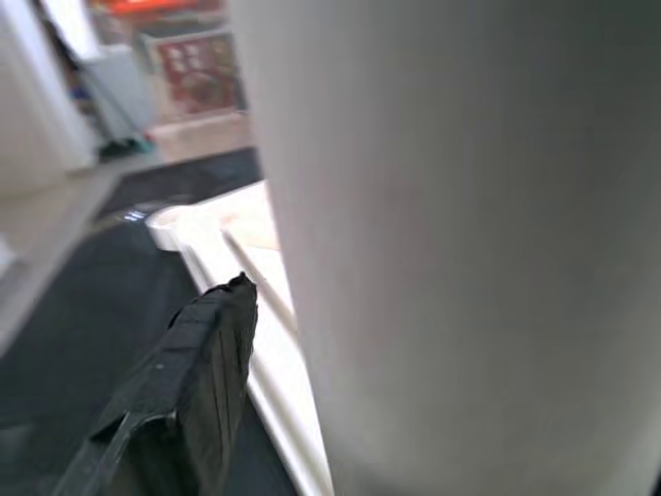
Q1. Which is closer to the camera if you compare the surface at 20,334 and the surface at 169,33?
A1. the surface at 20,334

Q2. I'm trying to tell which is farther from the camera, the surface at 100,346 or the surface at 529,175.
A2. the surface at 100,346

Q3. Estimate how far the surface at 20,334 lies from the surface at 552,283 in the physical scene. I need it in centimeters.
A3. 47.2 cm

